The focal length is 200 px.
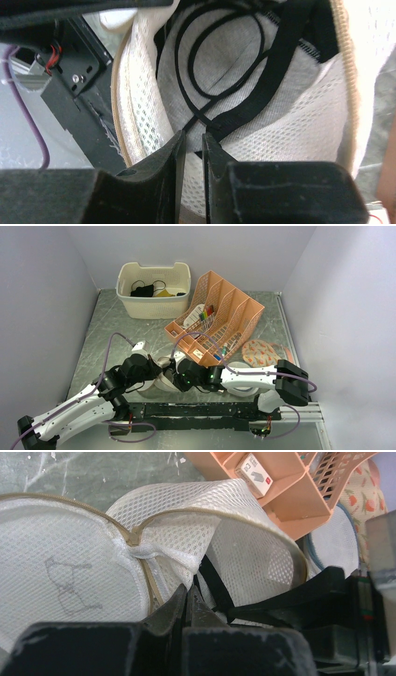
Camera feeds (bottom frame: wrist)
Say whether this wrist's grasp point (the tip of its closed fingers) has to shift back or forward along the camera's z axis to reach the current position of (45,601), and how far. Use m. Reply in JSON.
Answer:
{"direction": "forward", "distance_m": 0.022}

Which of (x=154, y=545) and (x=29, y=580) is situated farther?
(x=29, y=580)

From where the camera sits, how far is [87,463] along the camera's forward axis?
21.3 cm

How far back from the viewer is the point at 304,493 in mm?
287

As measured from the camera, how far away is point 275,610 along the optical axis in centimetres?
18.3

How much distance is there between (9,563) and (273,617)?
0.230 meters

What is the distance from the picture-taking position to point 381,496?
466mm

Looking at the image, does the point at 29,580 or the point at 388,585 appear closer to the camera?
the point at 388,585

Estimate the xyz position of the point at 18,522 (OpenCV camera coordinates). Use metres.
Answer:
(-0.133, -0.032, 0.148)

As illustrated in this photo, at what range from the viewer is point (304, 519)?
0.324 meters

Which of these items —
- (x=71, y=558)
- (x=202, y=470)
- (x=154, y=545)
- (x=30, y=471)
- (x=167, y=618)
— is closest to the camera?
(x=167, y=618)

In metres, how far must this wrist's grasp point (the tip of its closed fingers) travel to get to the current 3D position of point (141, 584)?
0.038

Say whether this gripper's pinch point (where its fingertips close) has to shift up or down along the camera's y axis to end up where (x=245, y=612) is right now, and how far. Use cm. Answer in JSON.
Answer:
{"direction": "down", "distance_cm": 3.1}

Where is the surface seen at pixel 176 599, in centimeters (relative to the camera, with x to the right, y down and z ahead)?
(-1.1, 1.9, 11.1)

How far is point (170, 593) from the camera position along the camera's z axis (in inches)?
5.96

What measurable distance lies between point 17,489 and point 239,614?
246 millimetres

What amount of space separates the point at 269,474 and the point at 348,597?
219mm

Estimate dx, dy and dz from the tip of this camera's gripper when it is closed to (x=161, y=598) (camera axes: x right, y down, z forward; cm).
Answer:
(-2.2, 0.9, 0.8)

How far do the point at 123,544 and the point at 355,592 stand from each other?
0.533 ft

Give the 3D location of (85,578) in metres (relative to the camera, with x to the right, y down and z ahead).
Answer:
(-0.091, 0.010, 0.163)

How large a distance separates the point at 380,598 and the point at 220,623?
11.9cm

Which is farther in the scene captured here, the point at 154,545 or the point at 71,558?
the point at 71,558

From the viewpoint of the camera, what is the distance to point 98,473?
0.218 m

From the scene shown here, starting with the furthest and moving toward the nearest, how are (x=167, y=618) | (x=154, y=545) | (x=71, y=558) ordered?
(x=71, y=558), (x=154, y=545), (x=167, y=618)

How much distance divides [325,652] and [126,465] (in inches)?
10.20

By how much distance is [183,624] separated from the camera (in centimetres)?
8.1

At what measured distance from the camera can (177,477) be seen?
265 millimetres
